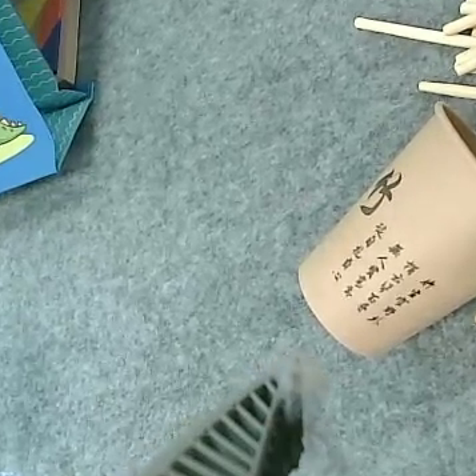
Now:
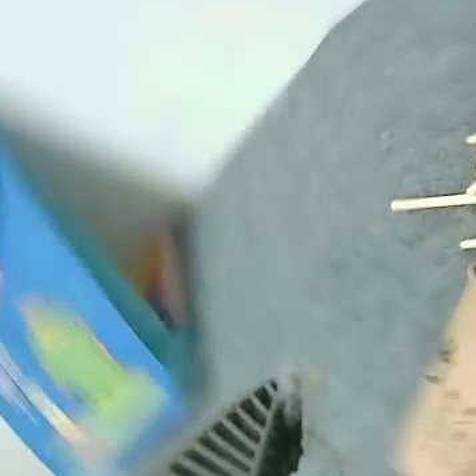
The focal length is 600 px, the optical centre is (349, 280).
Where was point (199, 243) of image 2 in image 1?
[114, 0]
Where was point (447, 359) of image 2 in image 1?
[388, 193]
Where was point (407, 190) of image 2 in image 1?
[375, 9]
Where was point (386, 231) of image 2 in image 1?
[339, 48]
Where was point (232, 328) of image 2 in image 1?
[136, 109]
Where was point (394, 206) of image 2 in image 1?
[357, 23]
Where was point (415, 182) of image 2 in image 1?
[387, 3]
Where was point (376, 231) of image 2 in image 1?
[329, 45]
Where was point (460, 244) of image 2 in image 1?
[418, 85]
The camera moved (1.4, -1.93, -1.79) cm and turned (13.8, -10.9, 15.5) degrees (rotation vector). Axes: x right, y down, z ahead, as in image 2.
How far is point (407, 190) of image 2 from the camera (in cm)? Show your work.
Same point in image 1: (375, 9)
Lens distortion: small
Without the rotation = (375, 9) rotated by (-13.8, 10.9, -15.5) degrees = (433, 153)
Parallax in y = 153 - 190 = -37 px
Pixels from centre = 153 - 280 = -127 px
Depth = (focal length * move down - pixels from centre * move ahead) / parallax = (600 * (-1.93) - (-127) * (-1.79)) / (-37) = (-1158 - 227.33) / (-37) = -1385.33 / (-37) = 37.4 cm
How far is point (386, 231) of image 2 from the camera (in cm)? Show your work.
Same point in image 1: (339, 48)
Lens distortion: small
Without the rotation = (339, 48) rotated by (-13.8, 10.9, -15.5) degrees = (411, 196)
Parallax in y = 196 - 231 = -35 px
Pixels from centre = 196 - 280 = -84 px
Depth = (focal length * move down - pixels from centre * move ahead) / parallax = (600 * (-1.93) - (-84) * (-1.79)) / (-35) = (-1158 - 150.36) / (-35) = -1308.36 / (-35) = 37.4 cm
